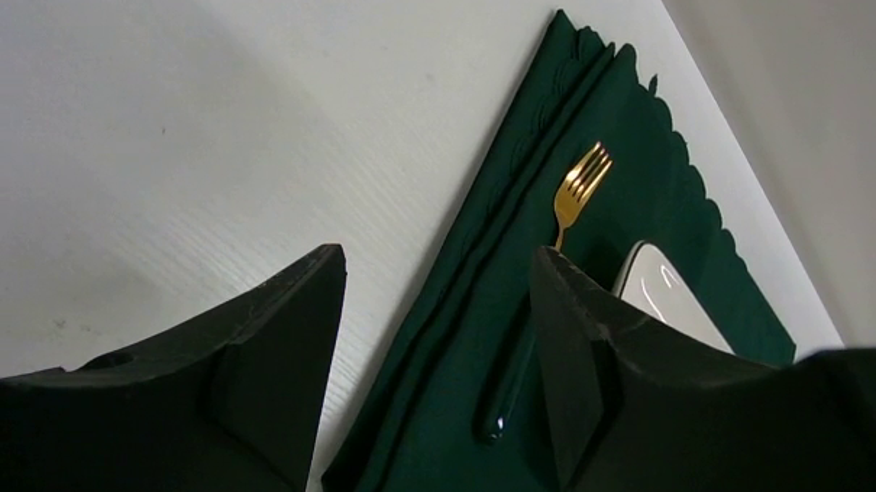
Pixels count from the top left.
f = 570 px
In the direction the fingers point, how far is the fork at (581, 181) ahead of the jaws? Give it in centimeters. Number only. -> 15.0
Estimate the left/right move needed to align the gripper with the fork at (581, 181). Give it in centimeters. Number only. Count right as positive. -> +7.8
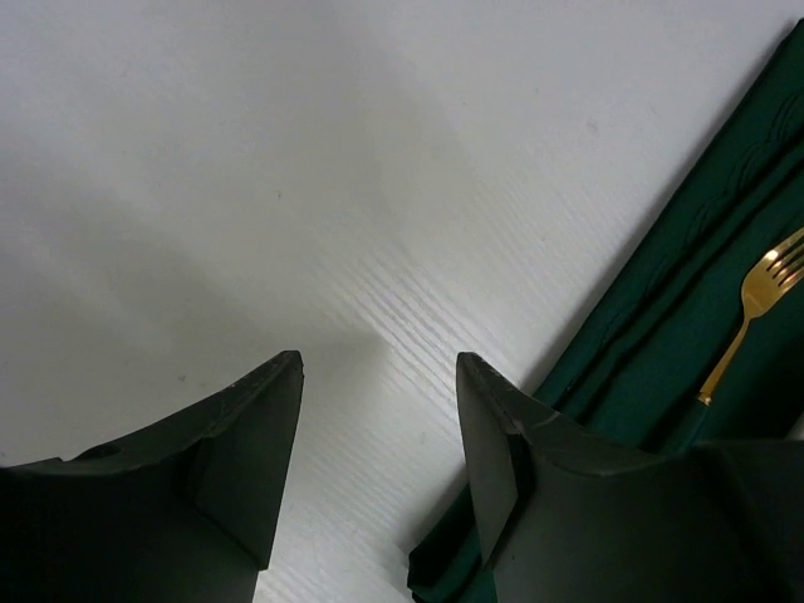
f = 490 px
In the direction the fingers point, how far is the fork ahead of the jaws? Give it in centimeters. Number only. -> 7.9
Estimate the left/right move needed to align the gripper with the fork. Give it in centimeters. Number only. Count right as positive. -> +18.6
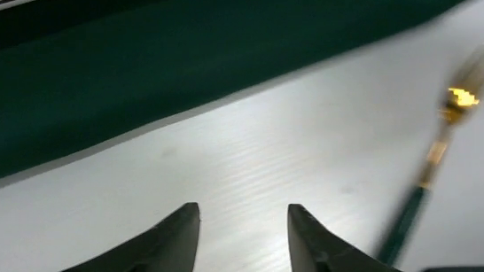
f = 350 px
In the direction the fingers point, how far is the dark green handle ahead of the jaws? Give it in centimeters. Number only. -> 3.3
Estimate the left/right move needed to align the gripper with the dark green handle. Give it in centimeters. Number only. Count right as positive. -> +9.8
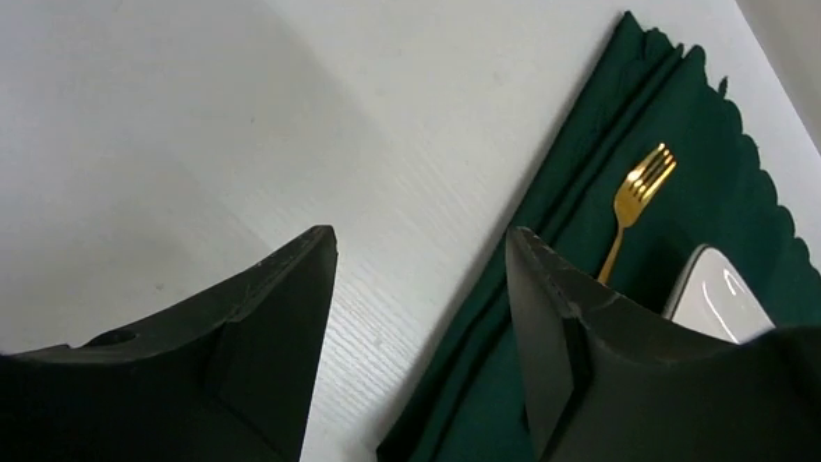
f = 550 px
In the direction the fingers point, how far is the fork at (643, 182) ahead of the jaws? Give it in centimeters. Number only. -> 13.3
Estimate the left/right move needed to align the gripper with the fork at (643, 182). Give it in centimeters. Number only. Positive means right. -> +12.8
